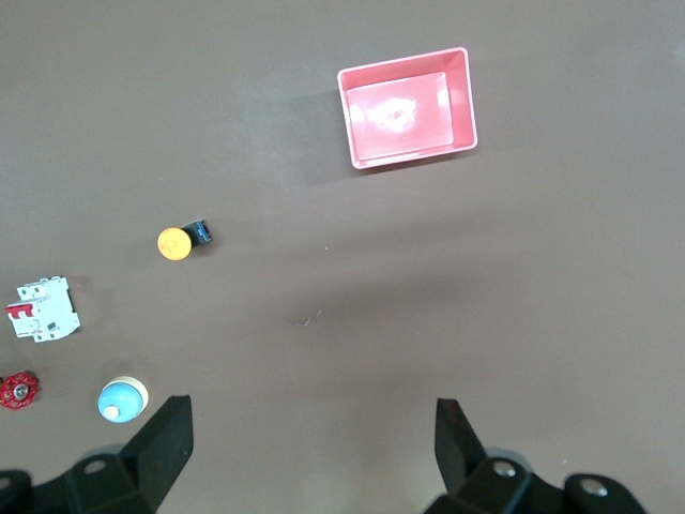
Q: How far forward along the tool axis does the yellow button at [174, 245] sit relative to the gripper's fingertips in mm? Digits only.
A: 329
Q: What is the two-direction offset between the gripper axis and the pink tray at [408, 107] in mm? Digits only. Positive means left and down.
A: (-94, -208)
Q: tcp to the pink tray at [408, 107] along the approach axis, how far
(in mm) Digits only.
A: 386
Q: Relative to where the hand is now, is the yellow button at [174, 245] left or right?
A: left
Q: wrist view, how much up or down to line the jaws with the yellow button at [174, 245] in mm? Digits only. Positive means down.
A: -37
